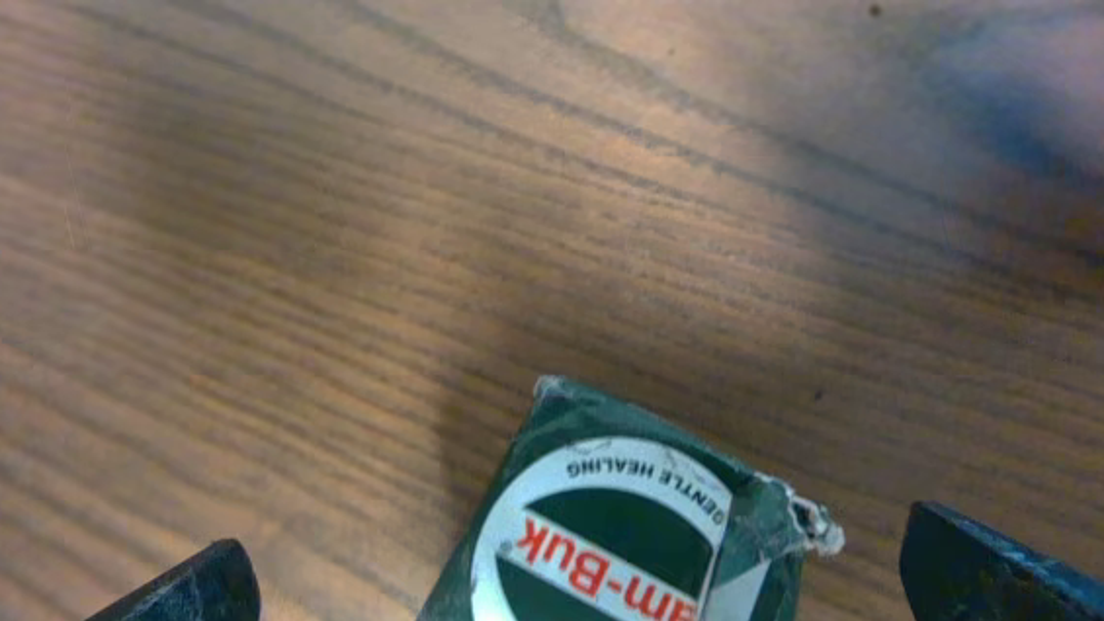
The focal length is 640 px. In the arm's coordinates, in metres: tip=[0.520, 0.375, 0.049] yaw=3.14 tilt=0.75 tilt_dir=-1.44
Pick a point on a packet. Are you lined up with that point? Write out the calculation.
Packet: at (614, 596)
Going straight down, the gripper lands at: (573, 577)
Gap right in the image ≈ 0.008 m
Gap up in the image ≈ -0.003 m
Image right, in the arm's axes = (cos(yaw), sin(yaw)) = (cos(3.14), sin(3.14)) = (-1.000, 0.002)
Image up, in the arm's axes = (-sin(yaw), cos(yaw)) = (-0.002, -1.000)
Move = gap right * image right + gap up * image up = 0.008 * (-1.000, 0.002) + (-0.003) * (-0.002, -1.000) = (-0.008, 0.003) m
Target = tip + move = (0.520, 0.375) + (-0.008, 0.003) = (0.512, 0.378) m
Length of the move = sqrt((-0.008)^2 + 0.003^2) = 0.009 m
Lined up (within 0.02 m)? 0.009 < 0.02, so yes
